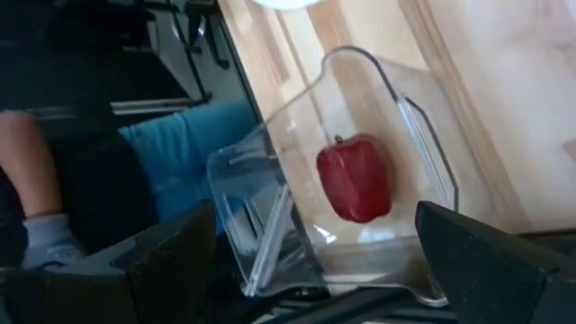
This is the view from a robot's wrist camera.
the red pepper at x=355, y=176 left-right offset (millimeters): right by 46
depth to the red pepper at x=355, y=176 (millimeters): 255
